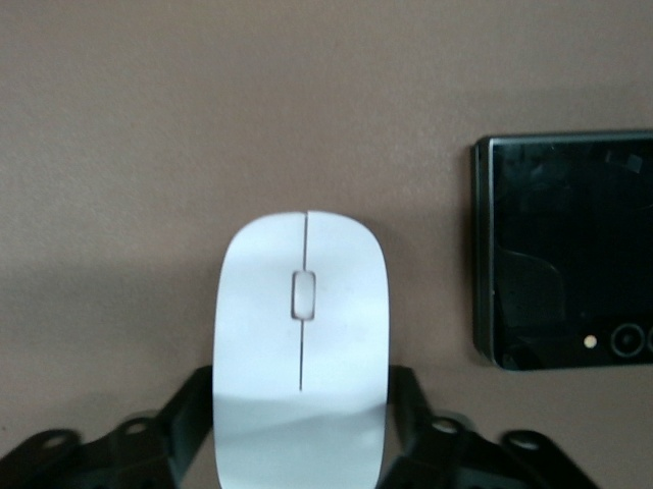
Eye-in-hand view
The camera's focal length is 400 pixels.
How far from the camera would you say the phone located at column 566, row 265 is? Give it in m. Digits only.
0.13
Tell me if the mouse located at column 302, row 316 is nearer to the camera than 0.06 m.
no
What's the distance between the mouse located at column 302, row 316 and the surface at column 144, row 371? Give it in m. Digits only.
0.07
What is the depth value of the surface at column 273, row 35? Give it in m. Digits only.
0.14
